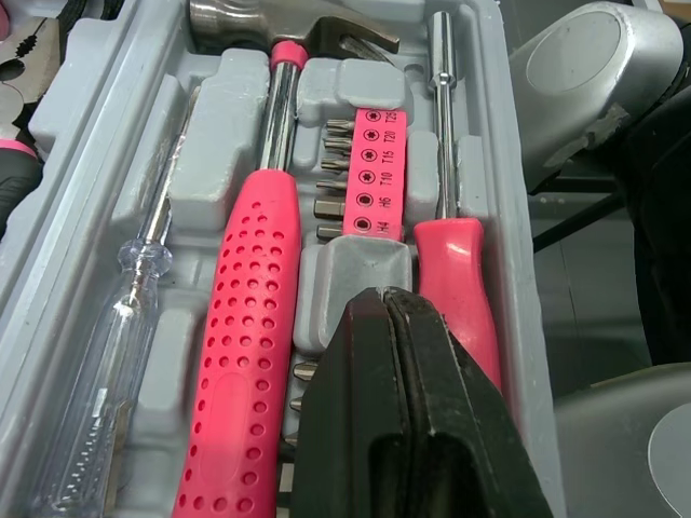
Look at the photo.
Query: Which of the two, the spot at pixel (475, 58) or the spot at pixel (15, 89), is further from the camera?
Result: the spot at pixel (475, 58)
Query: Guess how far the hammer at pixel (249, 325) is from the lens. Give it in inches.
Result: 3.9 inches
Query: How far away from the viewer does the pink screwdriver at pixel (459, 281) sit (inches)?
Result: 4.3 inches
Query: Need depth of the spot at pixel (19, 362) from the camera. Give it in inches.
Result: 3.6 inches
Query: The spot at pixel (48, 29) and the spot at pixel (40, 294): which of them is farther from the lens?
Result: the spot at pixel (48, 29)
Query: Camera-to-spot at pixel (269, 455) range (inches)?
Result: 3.5 inches
